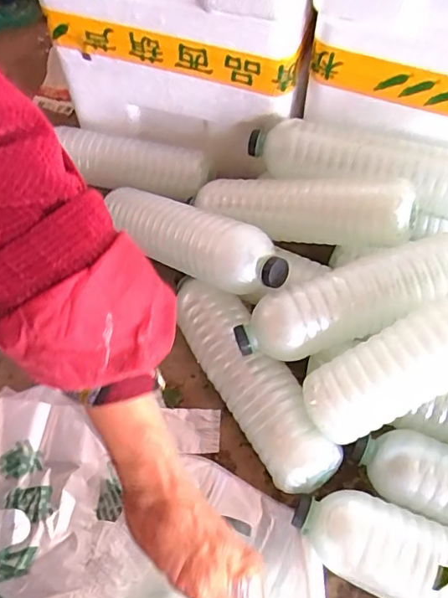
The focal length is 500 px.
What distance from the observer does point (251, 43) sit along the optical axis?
0.53 metres

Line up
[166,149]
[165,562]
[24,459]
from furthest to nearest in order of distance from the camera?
[166,149]
[24,459]
[165,562]

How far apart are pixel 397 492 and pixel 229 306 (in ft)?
0.78

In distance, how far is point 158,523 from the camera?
267 millimetres

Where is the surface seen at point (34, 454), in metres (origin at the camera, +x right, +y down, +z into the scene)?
(-0.188, 0.154, 0.492)

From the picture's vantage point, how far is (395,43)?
521 millimetres

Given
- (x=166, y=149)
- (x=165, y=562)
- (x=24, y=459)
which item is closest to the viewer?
(x=165, y=562)

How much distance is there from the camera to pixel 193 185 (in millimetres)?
628

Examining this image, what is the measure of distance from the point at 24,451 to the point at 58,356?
0.28 metres

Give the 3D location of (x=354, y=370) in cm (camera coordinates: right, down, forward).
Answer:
(11.2, 6.1, 42.6)

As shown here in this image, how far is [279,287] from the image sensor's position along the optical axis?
478 millimetres

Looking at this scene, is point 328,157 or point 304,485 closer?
point 304,485

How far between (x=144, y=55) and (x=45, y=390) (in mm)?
384

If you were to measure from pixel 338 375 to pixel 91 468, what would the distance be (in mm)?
257

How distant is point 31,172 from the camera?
0.803 ft

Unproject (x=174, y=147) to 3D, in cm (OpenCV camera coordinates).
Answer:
(-6.2, -18.9, 63.6)

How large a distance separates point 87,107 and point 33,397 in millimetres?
369

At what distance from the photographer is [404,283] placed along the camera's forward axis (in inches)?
18.42

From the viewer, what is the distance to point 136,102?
2.051 ft

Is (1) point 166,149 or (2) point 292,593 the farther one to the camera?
(1) point 166,149

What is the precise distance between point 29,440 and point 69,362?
0.933 feet

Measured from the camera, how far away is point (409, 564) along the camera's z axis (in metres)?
0.39

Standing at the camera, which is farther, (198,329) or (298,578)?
(198,329)
